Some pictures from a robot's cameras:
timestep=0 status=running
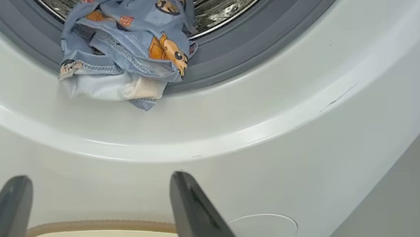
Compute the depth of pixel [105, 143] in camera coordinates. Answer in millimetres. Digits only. 356
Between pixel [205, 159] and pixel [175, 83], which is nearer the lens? pixel [175, 83]
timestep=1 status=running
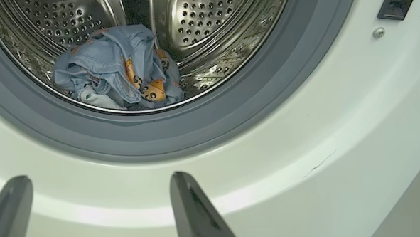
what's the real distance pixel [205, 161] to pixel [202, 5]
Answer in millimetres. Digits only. 357
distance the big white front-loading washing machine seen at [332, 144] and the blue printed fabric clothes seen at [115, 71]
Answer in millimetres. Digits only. 224
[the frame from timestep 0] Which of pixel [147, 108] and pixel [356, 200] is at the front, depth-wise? pixel [147, 108]
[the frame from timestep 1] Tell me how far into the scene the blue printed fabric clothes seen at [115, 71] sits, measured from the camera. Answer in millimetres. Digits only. 376
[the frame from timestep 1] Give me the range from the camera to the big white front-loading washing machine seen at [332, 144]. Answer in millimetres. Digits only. 351
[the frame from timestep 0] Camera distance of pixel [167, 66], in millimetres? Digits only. 294
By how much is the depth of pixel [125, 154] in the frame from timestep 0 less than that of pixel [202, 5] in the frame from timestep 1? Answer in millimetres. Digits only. 258
